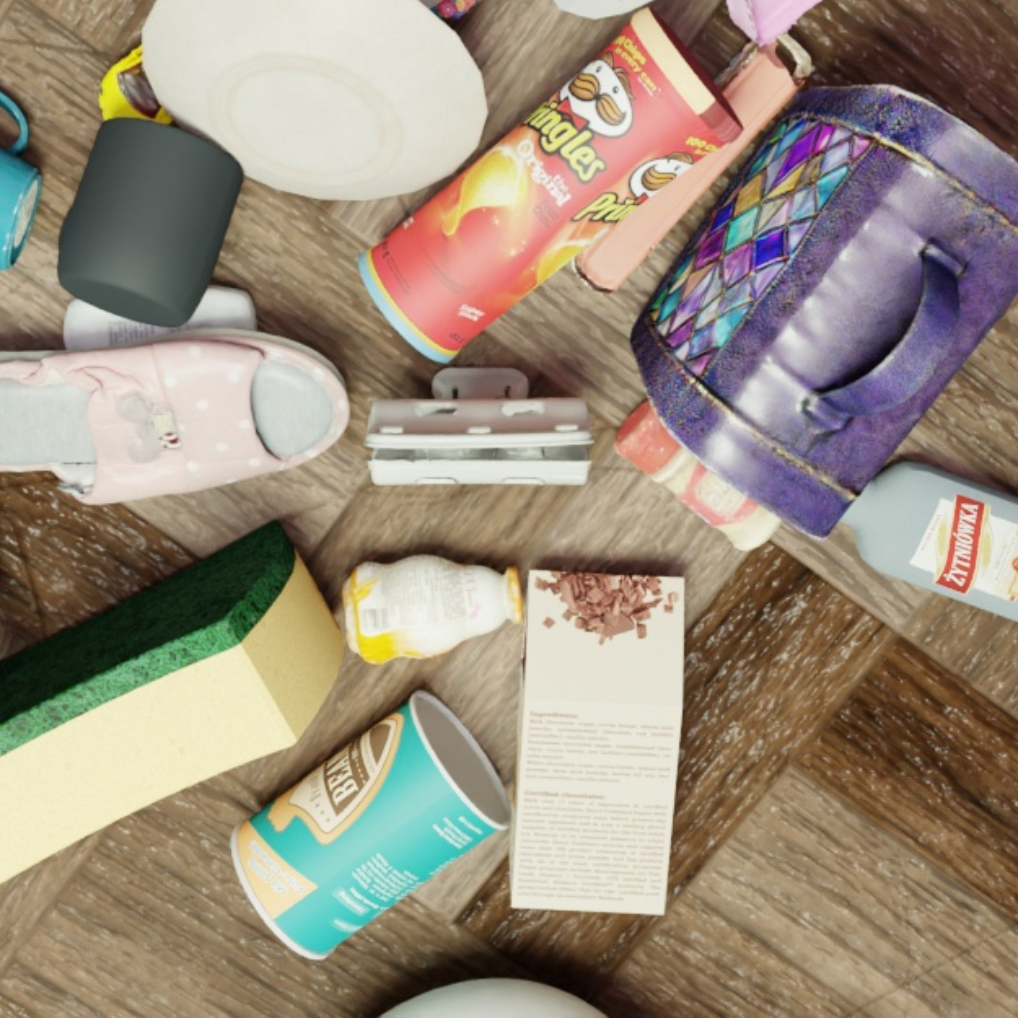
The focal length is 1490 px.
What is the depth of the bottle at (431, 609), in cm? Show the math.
Edge pixels: (341, 618), (522, 592)
True span parallel to the image plane ≈ 11.2 cm
Span in the image = √((522 - 341)² + (618 - 592)²) = 183 px
Distance from the camera = focal length · true span / span in the image = 1490 · 11.2 / 183 = 91.2 cm
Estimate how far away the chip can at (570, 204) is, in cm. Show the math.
Edge pixels: (391, 327), (701, 68)
True span parallel to the image plane ≈ 22.6 cm
Span in the image = √((701 - 391)² + (327 - 68)²) = 404 px
Distance from the camera = focal length · true span / span in the image = 1490 · 22.6 / 404 = 83.4 cm
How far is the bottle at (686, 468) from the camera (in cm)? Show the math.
Edge pixels: (625, 420), (763, 544)
True span parallel to the image plane ≈ 11.3 cm
Span in the image = √((763 - 625)² + (544 - 420)²) = 186 px
Distance from the camera = focal length · true span / span in the image = 1490 · 11.3 / 186 = 90.5 cm
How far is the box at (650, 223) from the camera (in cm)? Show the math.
Edge pixels: (795, 38), (594, 289)
True span parallel to the image plane ≈ 18.7 cm
Span in the image = √((795 - 594)² + (289 - 38)²) = 322 px
Distance from the camera = focal length · true span / span in the image = 1490 · 18.7 / 322 = 86.5 cm
